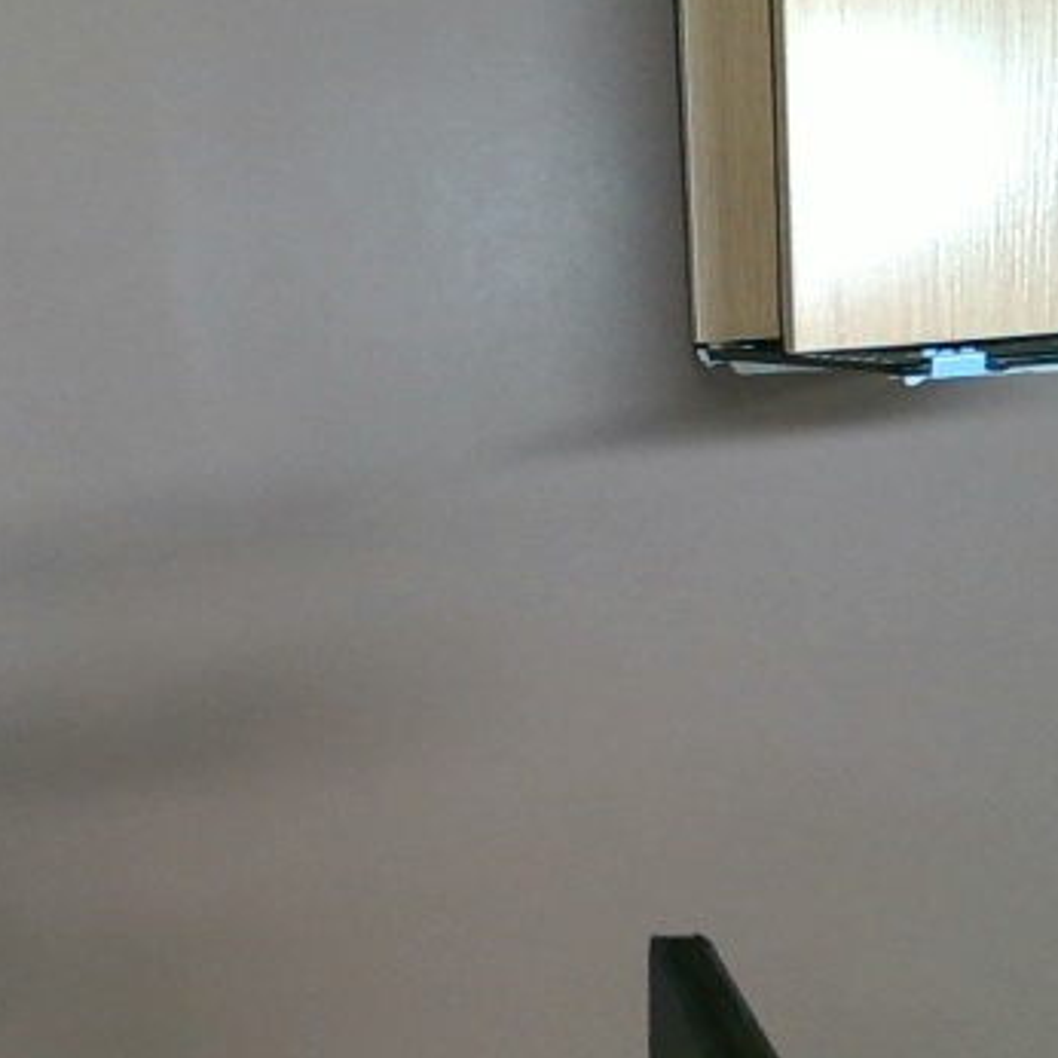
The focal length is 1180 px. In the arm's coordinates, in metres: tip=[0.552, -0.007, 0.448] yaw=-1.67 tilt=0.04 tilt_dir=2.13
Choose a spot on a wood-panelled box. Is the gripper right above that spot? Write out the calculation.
Wood-panelled box: pixel (970, 65)
Spot straight below the gripper: (403, 492)
Offset right in the picture ≈ 0.209 m
Offset up in the picture ≈ 0.169 m
Picture right, in the arm's axes = (cos(yaw), sin(yaw)) = (cos(-1.67), sin(-1.67)) = (-0.099, -0.995)
Picture up, in the arm's axes = (-sin(yaw), cos(yaw)) = (0.995, -0.099)
Move = offset right * picture right + offset up * picture up = 0.209 * (-0.099, -0.995) + 0.169 * (0.995, -0.099) = (0.147, -0.225) m
Goal = tip + move = (0.552, -0.007) + (0.147, -0.225) = (0.699, -0.232) m
Distance to move = sqrt(0.147^2 + (-0.225)^2) = 0.269 m
Lined up (within 0.02 m)? 0.269 >= 0.02, so no
